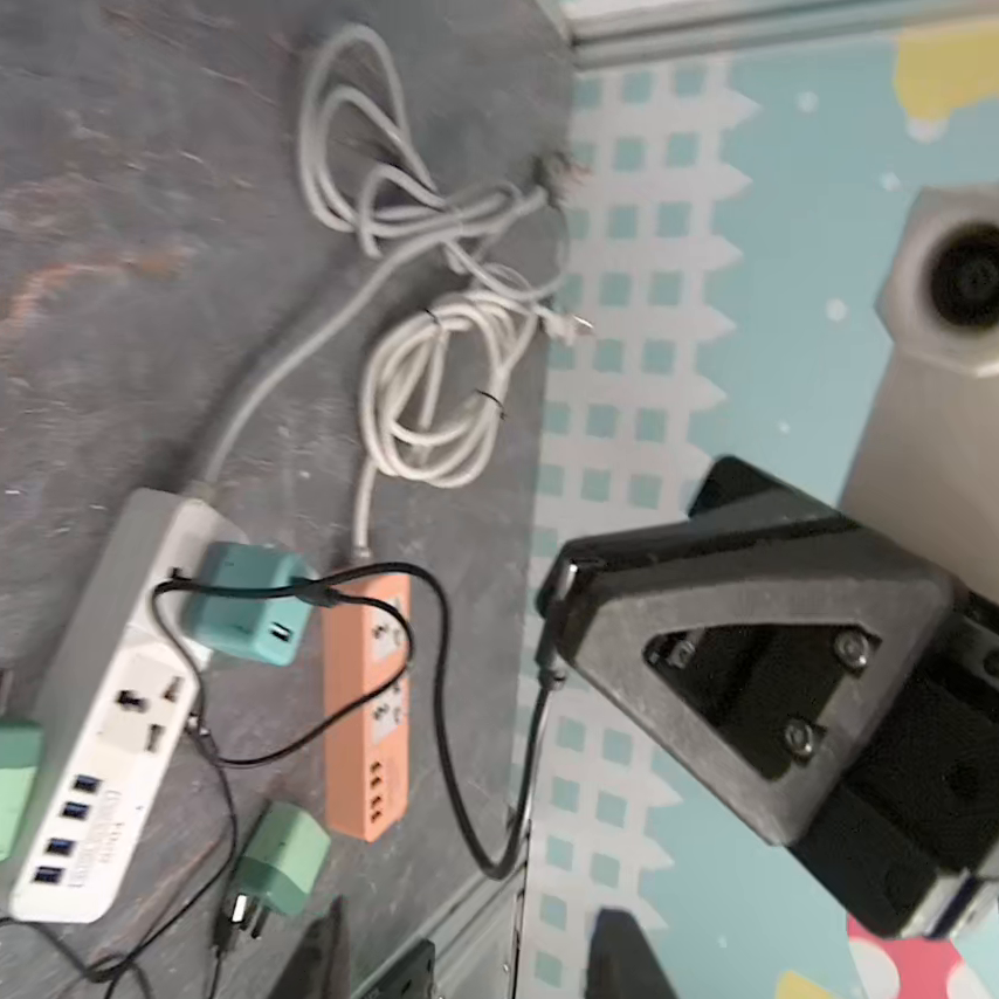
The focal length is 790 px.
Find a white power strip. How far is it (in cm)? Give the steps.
Location: (115, 705)
Opposite edges: (44, 682), (179, 737)
Apparent size = sqrt((179 - 44)**2 + (737 - 682)**2) = 146 px
True size ~ 5.6 cm
Depth = focal length * true size / apparent size = 790 * 5.6 / 146 = 30.3 cm
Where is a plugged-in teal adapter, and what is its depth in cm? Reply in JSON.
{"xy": [247, 627], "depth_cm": 30.9}
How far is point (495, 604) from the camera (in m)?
0.69
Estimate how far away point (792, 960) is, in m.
0.71
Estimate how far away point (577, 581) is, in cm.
14.9
